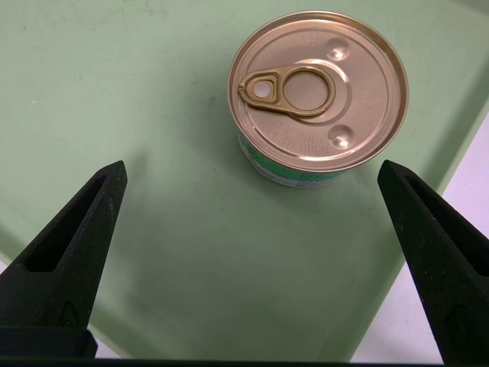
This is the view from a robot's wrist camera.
Query: Compared to 6 inches, is the can wider?
[a] Yes
[b] No
Result: b
Query: I want the one farther from the camera, the tray or the can.
[a] the can
[b] the tray
Result: b
